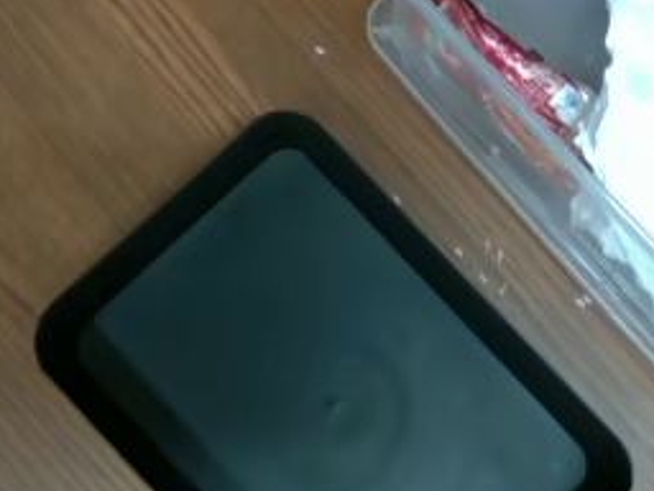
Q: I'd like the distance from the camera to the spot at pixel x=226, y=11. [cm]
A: 48.5 cm
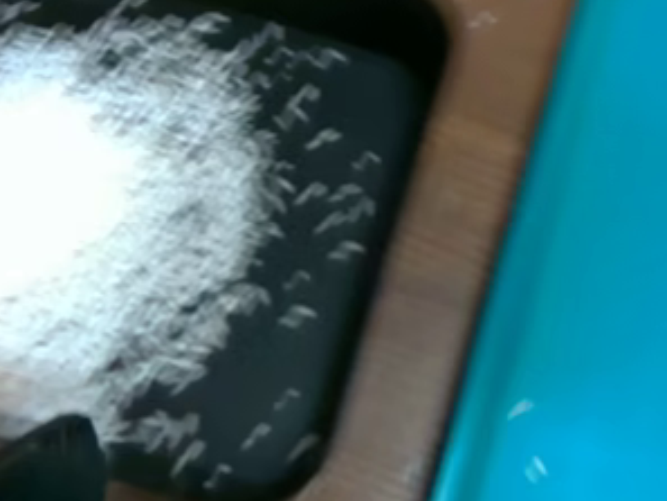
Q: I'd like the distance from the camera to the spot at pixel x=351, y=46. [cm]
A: 29.3 cm
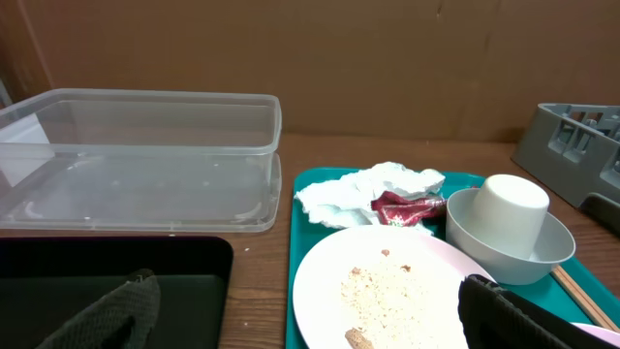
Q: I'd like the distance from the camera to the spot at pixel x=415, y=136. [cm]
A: 63.0 cm
